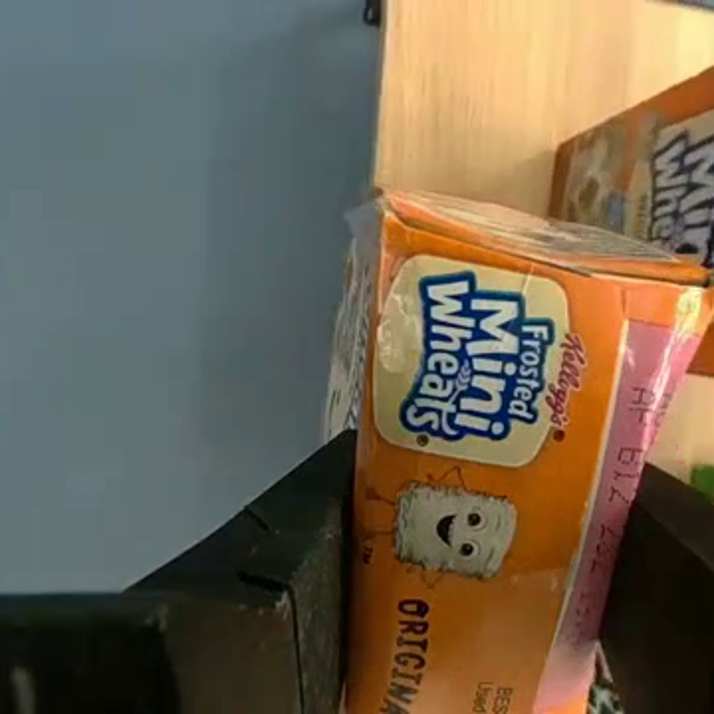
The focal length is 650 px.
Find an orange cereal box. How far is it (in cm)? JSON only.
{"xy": [538, 316], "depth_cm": 7.3}
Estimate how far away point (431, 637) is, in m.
0.080
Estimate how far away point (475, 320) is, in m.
0.073
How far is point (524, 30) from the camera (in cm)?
22.2
